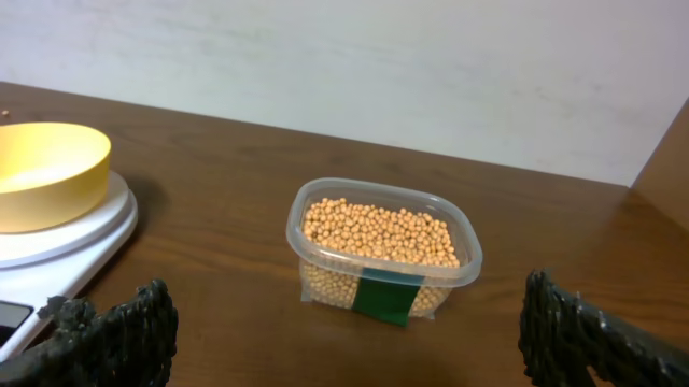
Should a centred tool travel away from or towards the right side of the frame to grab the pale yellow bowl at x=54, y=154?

away from

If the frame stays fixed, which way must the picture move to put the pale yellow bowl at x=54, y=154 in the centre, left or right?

right

